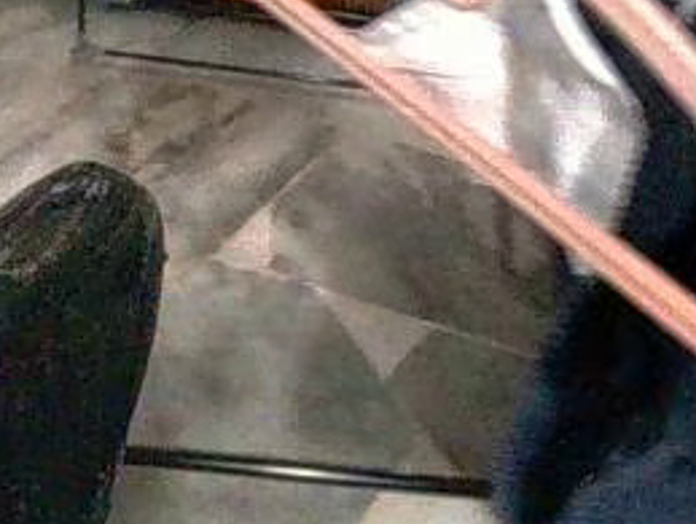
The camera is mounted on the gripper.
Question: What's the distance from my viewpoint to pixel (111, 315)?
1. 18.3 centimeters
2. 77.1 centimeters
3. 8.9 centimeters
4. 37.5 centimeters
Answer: 3.

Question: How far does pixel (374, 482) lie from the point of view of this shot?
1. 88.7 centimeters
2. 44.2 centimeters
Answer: 1.

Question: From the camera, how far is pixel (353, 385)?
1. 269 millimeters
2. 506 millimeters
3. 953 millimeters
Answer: 3.

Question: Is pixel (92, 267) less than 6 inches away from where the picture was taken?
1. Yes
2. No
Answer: 1.

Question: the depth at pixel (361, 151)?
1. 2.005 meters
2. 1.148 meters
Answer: 2.

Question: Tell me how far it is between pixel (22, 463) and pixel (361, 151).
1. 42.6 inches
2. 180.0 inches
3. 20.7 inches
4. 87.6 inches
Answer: 1.

